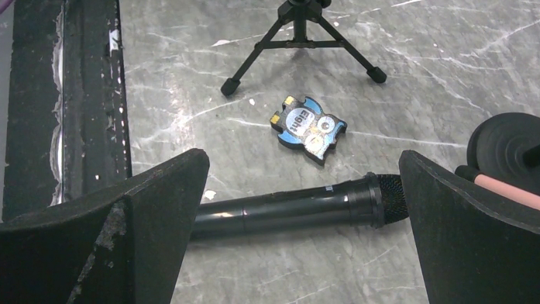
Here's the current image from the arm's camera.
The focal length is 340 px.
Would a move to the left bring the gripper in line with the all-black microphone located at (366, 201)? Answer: No
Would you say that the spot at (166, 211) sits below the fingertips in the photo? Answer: Yes.
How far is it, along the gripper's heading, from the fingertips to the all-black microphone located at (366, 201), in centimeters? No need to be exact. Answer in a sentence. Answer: The forward offset of the all-black microphone located at (366, 201) from the gripper's fingertips along the approach axis is 5 centimeters.
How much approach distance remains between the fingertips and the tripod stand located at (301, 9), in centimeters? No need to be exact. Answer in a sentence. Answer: The along-axis distance from the fingertips to the tripod stand located at (301, 9) works out to 20 centimeters.
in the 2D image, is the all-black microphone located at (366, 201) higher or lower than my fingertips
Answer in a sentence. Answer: In the 2D image, the all-black microphone located at (366, 201) appears lower than the fingertips.
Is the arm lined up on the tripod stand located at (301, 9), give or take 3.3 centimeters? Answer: No
